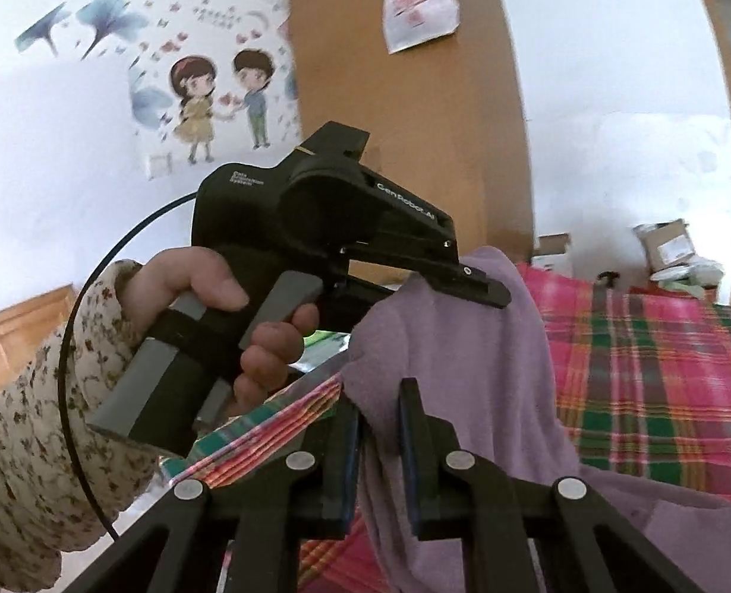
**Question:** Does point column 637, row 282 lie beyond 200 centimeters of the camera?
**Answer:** No.

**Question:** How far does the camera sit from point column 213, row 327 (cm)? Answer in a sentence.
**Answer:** In camera coordinates, point column 213, row 327 has a depth of 14.4 centimeters.

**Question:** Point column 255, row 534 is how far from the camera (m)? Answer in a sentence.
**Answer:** The range from the camera to point column 255, row 534 is 0.055 meters.

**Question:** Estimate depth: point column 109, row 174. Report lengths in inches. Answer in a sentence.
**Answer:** Measured from the camera, point column 109, row 174 is 39.5 inches away.

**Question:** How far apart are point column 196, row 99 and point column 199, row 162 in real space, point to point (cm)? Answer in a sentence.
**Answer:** The straight-line distance between point column 196, row 99 and point column 199, row 162 is 26.4 centimeters.

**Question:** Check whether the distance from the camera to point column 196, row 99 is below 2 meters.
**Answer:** Yes.

